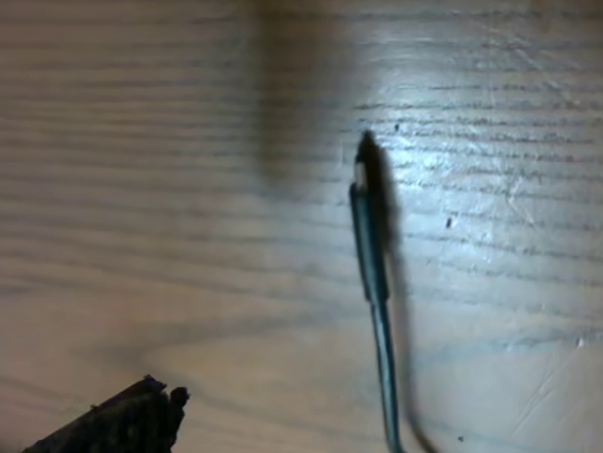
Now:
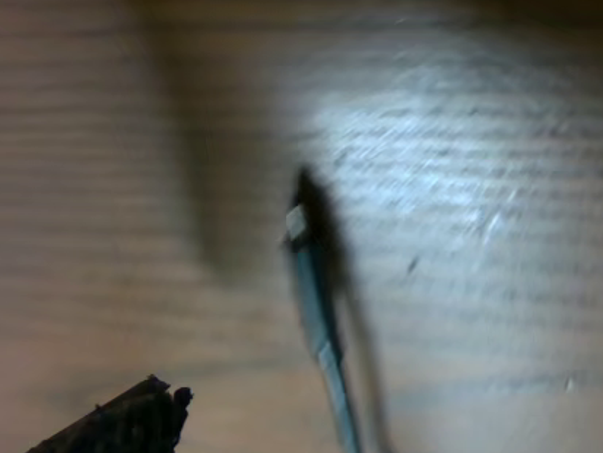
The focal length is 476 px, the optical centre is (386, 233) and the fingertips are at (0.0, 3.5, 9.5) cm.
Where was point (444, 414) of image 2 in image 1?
[467, 373]
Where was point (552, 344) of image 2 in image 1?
[565, 303]
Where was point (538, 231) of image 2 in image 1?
[554, 193]
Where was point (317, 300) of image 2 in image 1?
[368, 249]
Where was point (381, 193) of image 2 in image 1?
[427, 157]
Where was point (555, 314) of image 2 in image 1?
[568, 273]
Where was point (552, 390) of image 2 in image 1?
[565, 348]
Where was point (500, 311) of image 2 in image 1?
[520, 270]
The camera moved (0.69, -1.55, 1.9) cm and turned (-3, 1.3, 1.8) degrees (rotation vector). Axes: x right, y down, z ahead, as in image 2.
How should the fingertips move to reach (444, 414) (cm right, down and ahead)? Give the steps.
In image 1: (467, 373)
Lens distortion: small
With the camera's turn undone = (467, 373) rotated by (3, -1.3, -1.8) degrees = (459, 343)
Disparity in y = 343 − 414 = -71 px
Pixels from centre = 343 − 233 = 110 px
Depth = (focal length × move down − pixels from centre × move ahead) / disparity = (476 × (-1.55) − 110 × 1.9) / (-71) = (-737.8 − 209) / (-71) = -946.8 / (-71) = 13.3 cm
Right of the camera = (x − centre x) × depth / focal length = (444 − 386) × 13.3 / 476 = 1.6 cm
Down from the camera = (y − centre y) × depth / focal length = (414 − 233) × 13.3 / 476 = 5.1 cm
From the fingertips = (right, down, depth) − fingertips = (1.6, 5.1, 13.3) − (0.0, 3.5, 9.5) = (1.6, 1.6, 3.8) cm
Between the fingers? no
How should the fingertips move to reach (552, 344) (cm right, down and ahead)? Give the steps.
In image 1: (565, 303)
Lens distortion: small
With the camera's turn undone = (565, 303) rotated by (3, -1.3, -1.8) degrees = (553, 272)
Disparity in y = 272 − 344 = -72 px
Pixels from centre = 272 − 233 = 39 px
Depth = (focal length × move down − pixels from centre × move ahead) / disparity = (476 × (-1.55) − 39 × 1.9) / (-72) = (-737.8 − 74.1) / (-72) = -811.9 / (-72) = 11.3 cm
Right of the camera = (x − centre x) × depth / focal length = (552 − 386) × 11.3 / 476 = 3.9 cm
Down from the camera = (y − centre y) × depth / focal length = (344 − 233) × 11.3 / 476 = 2.6 cm
From the fingertips = (right, down, depth) − fingertips = (3.9, 2.6, 11.3) − (0.0, 3.5, 9.5) = (3.9, -0.9, 1.8) cm
Between the fingers? no
